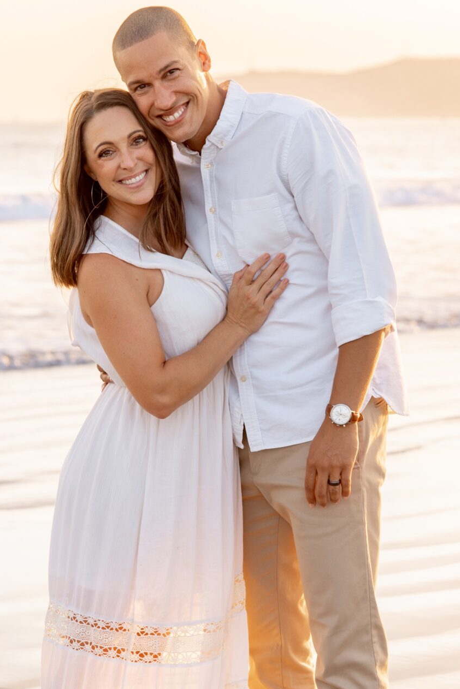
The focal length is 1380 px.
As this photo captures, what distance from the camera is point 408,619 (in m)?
4.49

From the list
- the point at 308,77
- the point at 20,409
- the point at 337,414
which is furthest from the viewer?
the point at 308,77

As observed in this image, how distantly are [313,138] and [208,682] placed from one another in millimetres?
1205

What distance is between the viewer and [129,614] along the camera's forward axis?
2971mm

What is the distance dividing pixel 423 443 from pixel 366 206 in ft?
13.6

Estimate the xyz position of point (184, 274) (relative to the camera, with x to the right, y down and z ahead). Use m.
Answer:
(-0.10, -0.15, 3.02)

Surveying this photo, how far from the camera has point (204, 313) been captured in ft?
9.89

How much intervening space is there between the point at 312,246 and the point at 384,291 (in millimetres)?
208

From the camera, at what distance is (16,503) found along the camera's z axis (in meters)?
5.95

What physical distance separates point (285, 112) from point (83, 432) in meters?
0.83

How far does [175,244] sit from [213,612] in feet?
2.69

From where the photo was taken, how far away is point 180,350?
301 cm

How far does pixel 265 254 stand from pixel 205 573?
712 millimetres

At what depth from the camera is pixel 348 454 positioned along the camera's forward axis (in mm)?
2912

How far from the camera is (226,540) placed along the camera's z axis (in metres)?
3.03

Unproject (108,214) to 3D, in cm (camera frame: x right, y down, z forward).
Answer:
(-27, -29, 307)

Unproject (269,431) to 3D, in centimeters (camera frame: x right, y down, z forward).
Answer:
(9, 19, 302)

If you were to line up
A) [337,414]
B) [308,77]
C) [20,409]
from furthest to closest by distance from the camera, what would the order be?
[308,77] > [20,409] > [337,414]

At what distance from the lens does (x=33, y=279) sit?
14.5 metres

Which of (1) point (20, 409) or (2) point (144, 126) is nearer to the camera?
(2) point (144, 126)

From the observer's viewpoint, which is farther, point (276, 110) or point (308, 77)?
point (308, 77)

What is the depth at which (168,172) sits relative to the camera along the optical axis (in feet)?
10.1

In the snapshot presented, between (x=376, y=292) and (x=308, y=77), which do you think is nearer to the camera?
(x=376, y=292)
